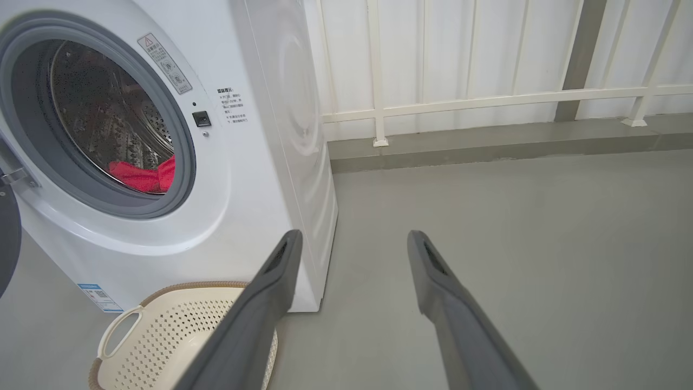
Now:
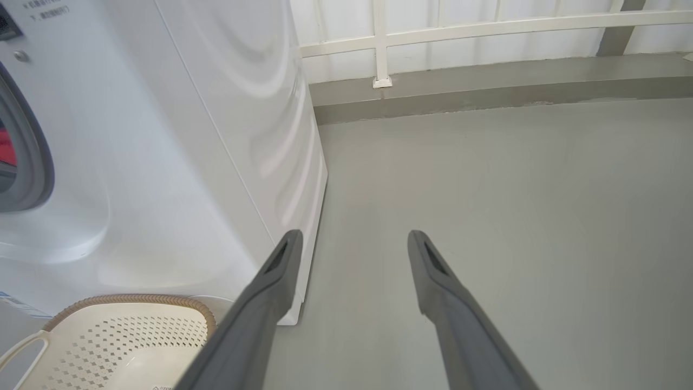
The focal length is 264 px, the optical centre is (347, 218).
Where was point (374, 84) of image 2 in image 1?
[374, 144]
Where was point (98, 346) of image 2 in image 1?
[169, 326]
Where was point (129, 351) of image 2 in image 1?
[188, 333]
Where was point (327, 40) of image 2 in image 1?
[338, 111]
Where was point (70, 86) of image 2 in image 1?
[232, 150]
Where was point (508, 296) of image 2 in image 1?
[473, 293]
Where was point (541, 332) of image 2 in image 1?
[496, 316]
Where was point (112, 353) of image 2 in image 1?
[177, 333]
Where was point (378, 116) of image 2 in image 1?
[378, 168]
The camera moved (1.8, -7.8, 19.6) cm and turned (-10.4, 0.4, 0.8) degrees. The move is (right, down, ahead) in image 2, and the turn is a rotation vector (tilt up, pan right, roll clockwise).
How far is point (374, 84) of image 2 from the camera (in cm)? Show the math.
In image 1: (374, 144)
Lens distortion: small
Corrected for the turn = (374, 144) rotated by (10.4, -0.4, -0.8) degrees = (373, 89)
Disparity in y = 89 - 84 = 5 px, too small to triangulate
Depth ~ 104.6 cm
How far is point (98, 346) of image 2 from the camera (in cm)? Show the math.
In image 1: (169, 326)
Lens distortion: too large to triangulate
Depth ~ 43.2 cm
